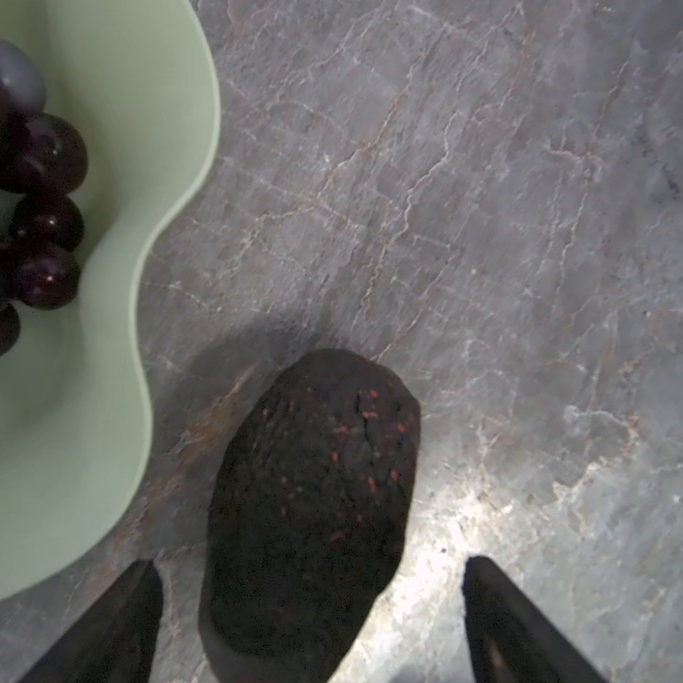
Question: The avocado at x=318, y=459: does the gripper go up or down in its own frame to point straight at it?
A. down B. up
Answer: B. up

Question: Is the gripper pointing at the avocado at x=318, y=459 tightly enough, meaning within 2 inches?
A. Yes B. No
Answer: A. Yes

